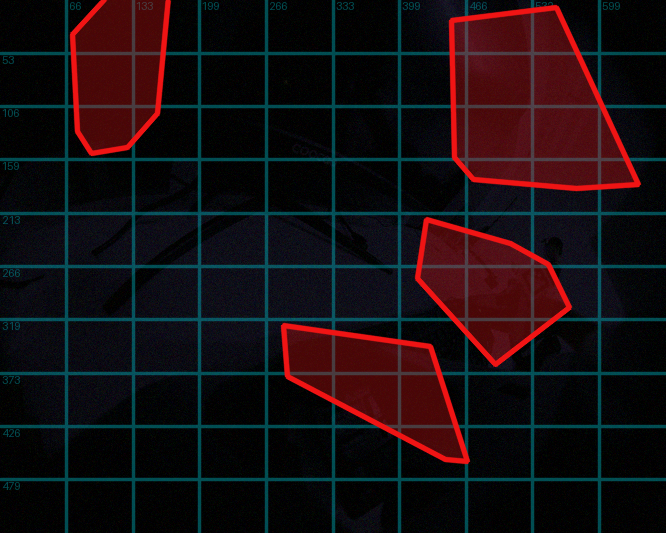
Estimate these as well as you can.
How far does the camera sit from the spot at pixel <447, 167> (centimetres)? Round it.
Around 18 cm.
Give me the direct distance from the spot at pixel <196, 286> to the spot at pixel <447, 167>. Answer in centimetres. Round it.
Around 33 cm.
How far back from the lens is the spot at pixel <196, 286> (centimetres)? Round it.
Around 10 cm.
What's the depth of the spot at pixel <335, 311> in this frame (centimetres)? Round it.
Around 15 cm.
